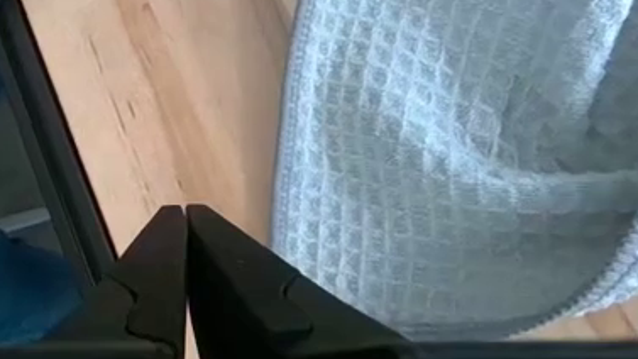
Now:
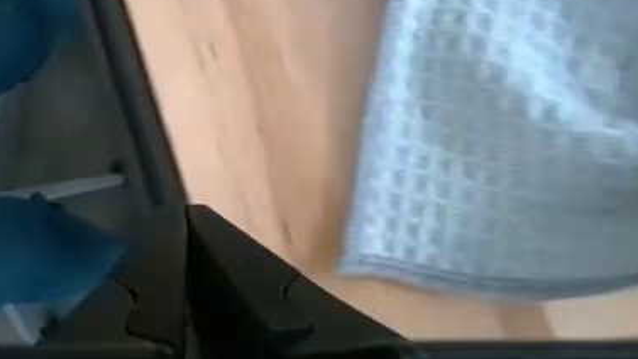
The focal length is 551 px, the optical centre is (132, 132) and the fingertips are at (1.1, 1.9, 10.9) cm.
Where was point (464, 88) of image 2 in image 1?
[365, 141]
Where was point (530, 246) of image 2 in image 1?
[435, 291]
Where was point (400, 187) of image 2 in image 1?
[316, 237]
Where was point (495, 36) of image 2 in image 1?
[388, 89]
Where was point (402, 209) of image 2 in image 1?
[320, 259]
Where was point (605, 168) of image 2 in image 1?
[493, 216]
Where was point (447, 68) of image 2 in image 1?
[349, 121]
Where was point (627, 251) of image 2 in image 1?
[520, 293]
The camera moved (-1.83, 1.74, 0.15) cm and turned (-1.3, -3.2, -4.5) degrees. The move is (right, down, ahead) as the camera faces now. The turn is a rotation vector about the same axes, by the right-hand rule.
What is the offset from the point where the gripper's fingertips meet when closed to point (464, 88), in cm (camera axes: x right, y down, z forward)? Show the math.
Match in image 1: (365, 141)
Lens distortion: small
With the camera's turn undone = (365, 141) rotated by (1.3, 3.2, 4.5) degrees = (401, 149)
Parallax in x = 401 - 464 = -63 px
Pixels from centre = 401 - 132 = 269 px
Depth = (focal length × move right - pixels from centre × move ahead) / parallax = (551 × (-1.83) - 269 × 0.15) / (-63) = (-1008.33 - 40.35) / (-63) = -1048.68 / (-63) = 16.6 cm
Right of the camera = (x - centre x) × depth / focal length = (464 - 132) × 16.6 / 551 = 10.0 cm
Down from the camera = (y - centre y) × depth / focal length = (88 - 132) × 16.6 / 551 = -1.3 cm
From the fingertips = (right, down, depth) - fingertips = (10.0, -1.3, 16.6) - (1.1, 1.9, 10.9) = (8.9, -3.2, 5.7) cm
Between the fingers? no
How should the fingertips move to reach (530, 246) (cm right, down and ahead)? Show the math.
Match in image 1: (435, 291)
Lens distortion: small
With the camera's turn undone = (435, 291) rotated by (1.3, 3.2, 4.5) degrees = (461, 308)
Parallax in x = 461 - 530 = -69 px
Pixels from centre = 461 - 132 = 329 px
Depth = (focal length × move right - pixels from centre × move ahead) / parallax = (551 × (-1.83) - 329 × 0.15) / (-69) = (-1008.33 - 49.35) / (-69) = -1057.68 / (-69) = 15.3 cm
Right of the camera ≈ 11.2 cm
Down from the camera ≈ 3.2 cm
From the fingertips = (right, down, depth) - fingertips = (11.2, 3.2, 15.3) - (1.1, 1.9, 10.9) = (10.1, 1.3, 4.4) cm
Between the fingers? no
